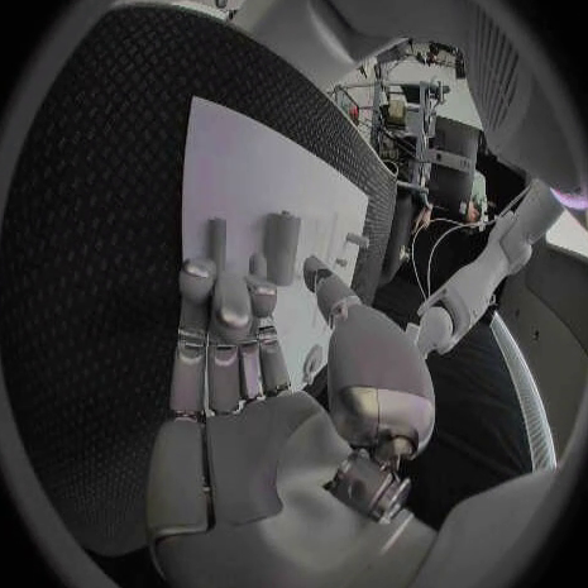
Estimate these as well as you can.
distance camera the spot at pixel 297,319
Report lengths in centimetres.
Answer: 28cm
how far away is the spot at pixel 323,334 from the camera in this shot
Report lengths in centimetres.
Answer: 38cm
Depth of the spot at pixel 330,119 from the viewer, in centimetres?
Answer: 19cm
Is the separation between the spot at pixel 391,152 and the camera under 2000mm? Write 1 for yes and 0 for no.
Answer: 1
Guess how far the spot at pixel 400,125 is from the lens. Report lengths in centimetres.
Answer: 84cm
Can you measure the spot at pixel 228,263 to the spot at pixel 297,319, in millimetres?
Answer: 151mm
